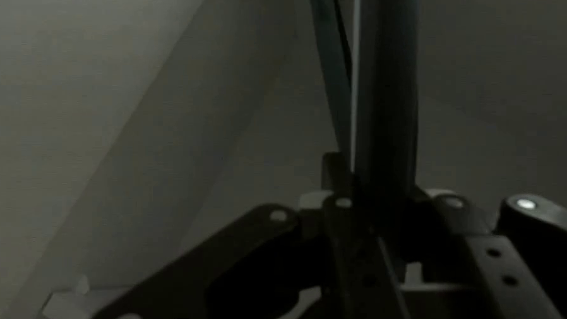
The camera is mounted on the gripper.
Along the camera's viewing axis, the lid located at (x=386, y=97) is 125 mm out.
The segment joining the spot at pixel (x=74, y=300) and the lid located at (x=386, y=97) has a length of 307 mm.
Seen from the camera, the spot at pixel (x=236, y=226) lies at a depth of 117 mm.
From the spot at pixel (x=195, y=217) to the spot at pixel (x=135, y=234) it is 136 mm.
